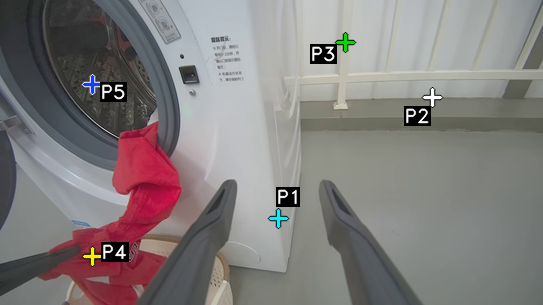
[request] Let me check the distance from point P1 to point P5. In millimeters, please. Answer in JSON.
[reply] {"estimate_mm": 641}
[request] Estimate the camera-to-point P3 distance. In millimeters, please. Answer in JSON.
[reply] {"estimate_mm": 1012}
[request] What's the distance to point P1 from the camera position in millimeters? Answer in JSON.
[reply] {"estimate_mm": 384}
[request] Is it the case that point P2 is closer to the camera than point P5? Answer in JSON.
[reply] {"estimate": false}
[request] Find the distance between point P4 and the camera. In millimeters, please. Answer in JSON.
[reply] {"estimate_mm": 265}
